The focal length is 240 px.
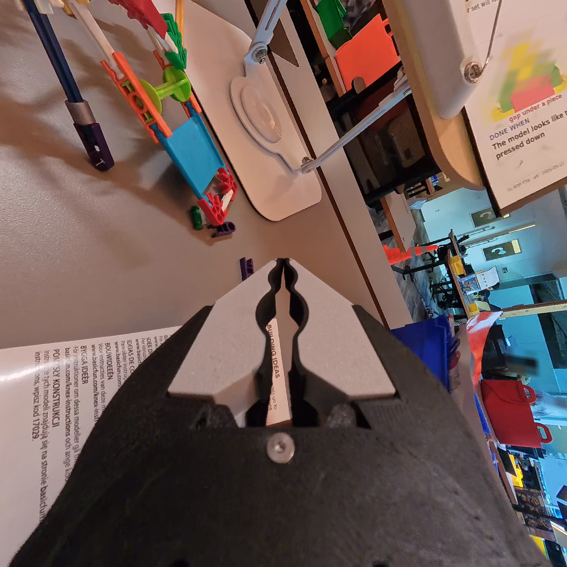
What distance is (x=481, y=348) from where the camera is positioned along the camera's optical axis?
1.056 feet

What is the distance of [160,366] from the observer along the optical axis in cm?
7.0

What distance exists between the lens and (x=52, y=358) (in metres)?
0.096

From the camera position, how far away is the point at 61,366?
0.097 m

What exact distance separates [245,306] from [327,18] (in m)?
2.017

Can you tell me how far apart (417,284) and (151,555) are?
527.5 cm

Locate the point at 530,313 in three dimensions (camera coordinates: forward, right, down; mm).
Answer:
(4904, 5092, 624)

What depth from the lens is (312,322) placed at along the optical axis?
0.087 metres

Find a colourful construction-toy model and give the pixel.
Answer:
(172,122)

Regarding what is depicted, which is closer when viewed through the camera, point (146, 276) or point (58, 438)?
point (58, 438)

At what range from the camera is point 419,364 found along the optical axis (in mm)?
72

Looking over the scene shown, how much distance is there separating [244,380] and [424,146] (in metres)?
1.305

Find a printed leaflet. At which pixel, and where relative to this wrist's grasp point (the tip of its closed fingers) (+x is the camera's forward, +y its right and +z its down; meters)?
(55, 399), offset (-0.061, -0.089, 0.059)

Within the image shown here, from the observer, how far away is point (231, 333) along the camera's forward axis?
8.2cm

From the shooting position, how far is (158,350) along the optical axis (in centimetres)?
7.5

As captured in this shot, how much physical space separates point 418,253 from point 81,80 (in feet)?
10.619

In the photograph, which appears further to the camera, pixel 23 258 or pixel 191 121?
pixel 191 121

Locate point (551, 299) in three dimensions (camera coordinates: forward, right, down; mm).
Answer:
(4904, 5531, 326)
